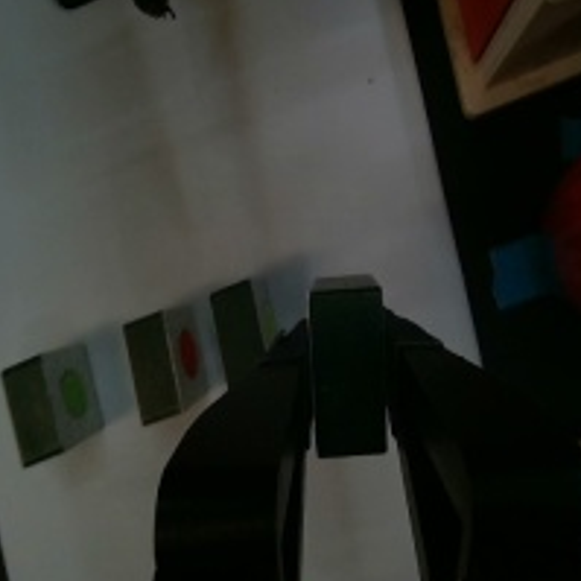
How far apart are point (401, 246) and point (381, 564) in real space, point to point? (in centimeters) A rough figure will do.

Estimated: 13 cm.

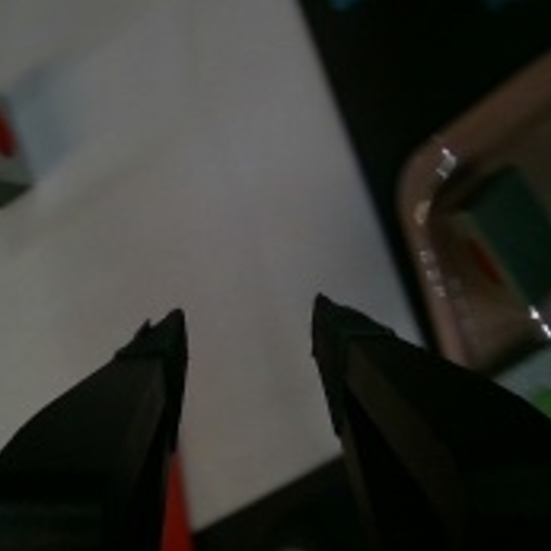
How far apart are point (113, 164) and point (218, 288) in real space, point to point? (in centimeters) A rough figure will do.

Estimated: 7 cm.

